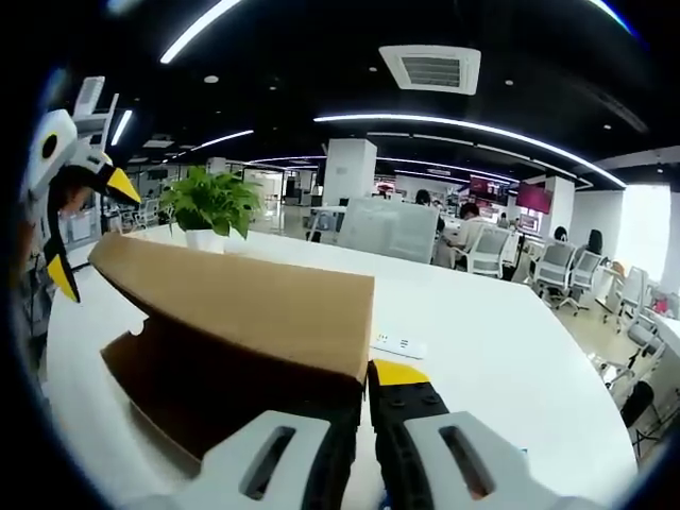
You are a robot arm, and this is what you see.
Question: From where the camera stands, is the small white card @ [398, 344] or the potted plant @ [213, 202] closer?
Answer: The small white card

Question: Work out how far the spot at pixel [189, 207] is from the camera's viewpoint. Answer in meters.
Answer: 0.498 meters

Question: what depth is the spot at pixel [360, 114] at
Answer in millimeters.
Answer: 3572 millimeters

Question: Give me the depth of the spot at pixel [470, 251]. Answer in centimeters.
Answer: 206.2 centimeters

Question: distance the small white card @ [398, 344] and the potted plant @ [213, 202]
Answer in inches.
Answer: 24.8 inches

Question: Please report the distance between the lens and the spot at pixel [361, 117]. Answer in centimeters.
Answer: 359.2 centimeters

